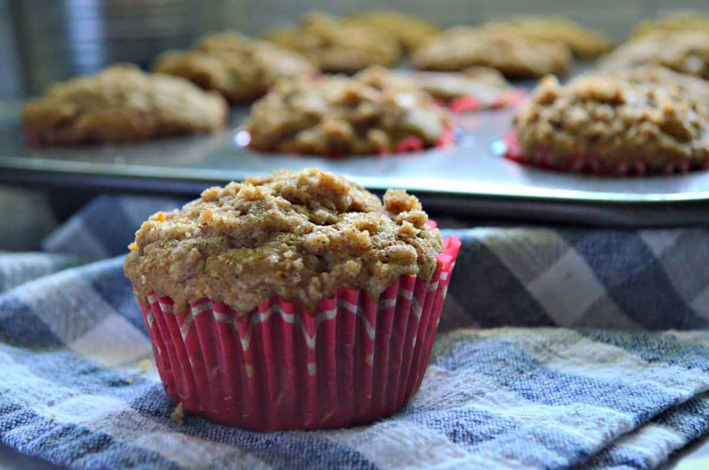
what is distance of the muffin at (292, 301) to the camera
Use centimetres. Somewhere near 26.0 centimetres.
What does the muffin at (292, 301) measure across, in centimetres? That'd be about 6.5 centimetres.
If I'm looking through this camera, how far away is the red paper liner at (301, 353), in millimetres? Looks like 267 millimetres.
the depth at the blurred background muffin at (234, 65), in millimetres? It's roughly 530 millimetres from the lens.
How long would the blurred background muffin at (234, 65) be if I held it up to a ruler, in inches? About 2.7 inches.
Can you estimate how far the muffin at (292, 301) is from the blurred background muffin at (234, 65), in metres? About 0.286 metres.
